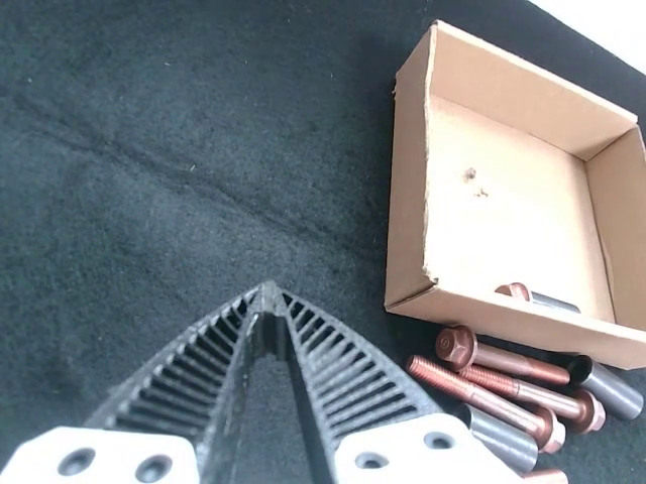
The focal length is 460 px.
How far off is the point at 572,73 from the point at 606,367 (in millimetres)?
223

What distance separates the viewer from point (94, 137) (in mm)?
176

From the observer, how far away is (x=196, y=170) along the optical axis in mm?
187

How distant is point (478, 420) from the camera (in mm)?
185

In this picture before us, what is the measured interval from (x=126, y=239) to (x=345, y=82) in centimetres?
14.1

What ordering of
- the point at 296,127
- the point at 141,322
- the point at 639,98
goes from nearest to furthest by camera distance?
the point at 141,322 < the point at 296,127 < the point at 639,98

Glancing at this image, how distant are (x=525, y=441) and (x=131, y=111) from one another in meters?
0.209

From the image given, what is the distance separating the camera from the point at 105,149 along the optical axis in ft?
0.575

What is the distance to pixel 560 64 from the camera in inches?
13.54

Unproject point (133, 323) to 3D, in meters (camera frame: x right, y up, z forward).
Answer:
(-0.060, -0.030, 0.155)

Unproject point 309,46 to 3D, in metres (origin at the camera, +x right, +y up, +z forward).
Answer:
(-0.002, 0.100, 0.243)

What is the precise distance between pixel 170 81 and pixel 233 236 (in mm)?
76

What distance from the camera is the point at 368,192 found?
21.9cm

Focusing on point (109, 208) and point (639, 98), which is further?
point (639, 98)

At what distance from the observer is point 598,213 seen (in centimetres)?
29.3

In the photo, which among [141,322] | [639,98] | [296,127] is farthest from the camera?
[639,98]

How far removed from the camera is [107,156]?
0.175 m

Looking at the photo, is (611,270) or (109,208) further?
(611,270)

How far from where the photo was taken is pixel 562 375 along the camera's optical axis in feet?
0.717

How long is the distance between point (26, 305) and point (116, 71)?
0.101 meters

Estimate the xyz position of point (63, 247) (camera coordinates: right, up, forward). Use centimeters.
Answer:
(-8.4, -0.4, 15.6)

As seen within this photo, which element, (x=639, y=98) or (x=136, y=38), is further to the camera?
(x=639, y=98)

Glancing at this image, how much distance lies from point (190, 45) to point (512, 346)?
0.684 feet
